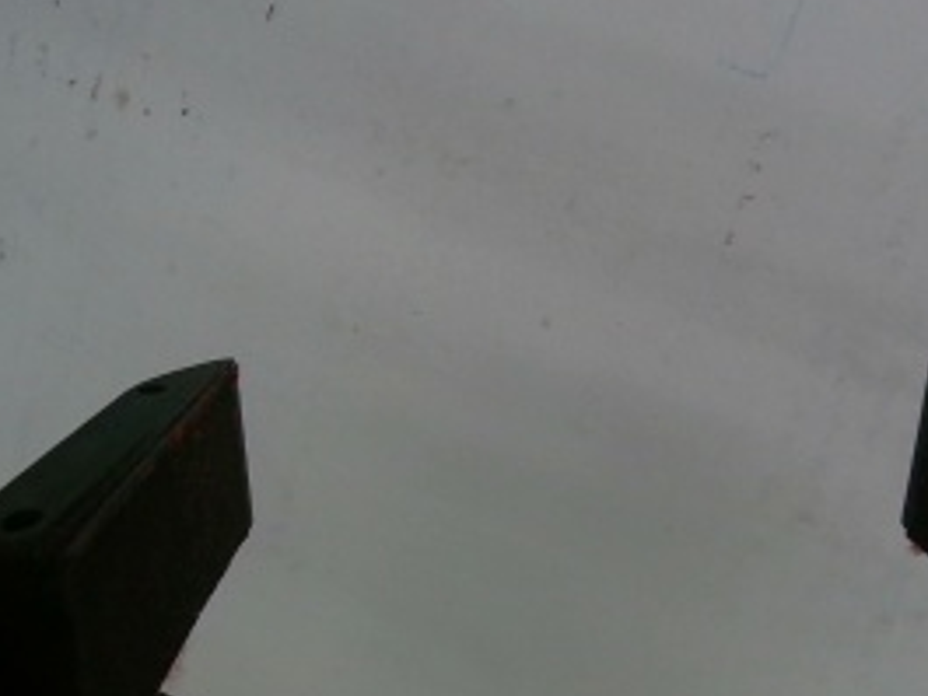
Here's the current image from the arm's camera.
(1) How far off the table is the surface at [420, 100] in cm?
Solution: 0.0 cm
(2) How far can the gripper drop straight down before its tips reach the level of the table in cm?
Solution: 13.6 cm
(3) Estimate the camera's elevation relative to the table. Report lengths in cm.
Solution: 24.7 cm
